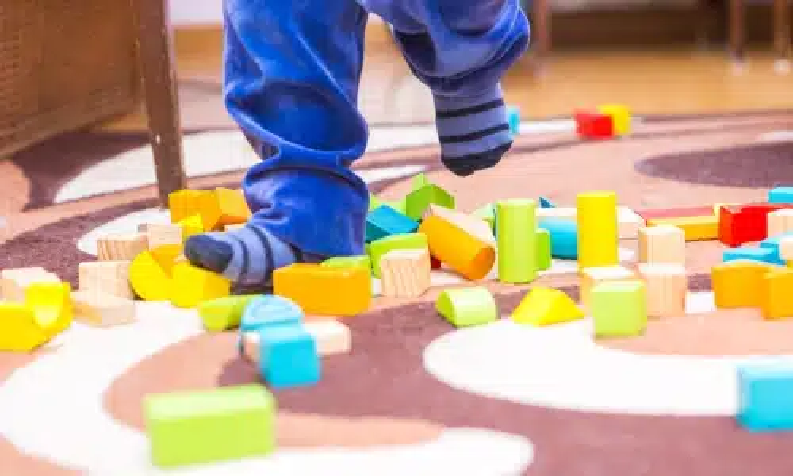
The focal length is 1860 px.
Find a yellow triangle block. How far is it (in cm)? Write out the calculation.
Pixel: (546, 308)
Endpoints: (516, 308), (579, 308)
Span in the image = 579 - 516 = 63 px
Actual span ≈ 3.7 cm
Depth = focal length * actual span / span in the image = 1860 * 3.7 / 63 = 109.2 cm
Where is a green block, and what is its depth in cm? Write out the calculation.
Pixel: (210, 426)
Endpoints: (146, 430), (275, 418)
Span in the image = sqrt((275 - 146)^2 + (430 - 418)^2) = 130 px
Actual span ≈ 6.1 cm
Depth = focal length * actual span / span in the image = 1860 * 6.1 / 130 = 87.3 cm
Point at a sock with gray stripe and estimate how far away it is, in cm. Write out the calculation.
Pixel: (473, 130)
Endpoints: (463, 175), (479, 95)
Span in the image = sqrt((479 - 463)^2 + (175 - 95)^2) = 82 px
Actual span ≈ 5.6 cm
Depth = focal length * actual span / span in the image = 1860 * 5.6 / 82 = 127.0 cm
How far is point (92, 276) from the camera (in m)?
1.171
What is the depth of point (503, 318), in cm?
109.4
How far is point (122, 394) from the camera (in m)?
0.986
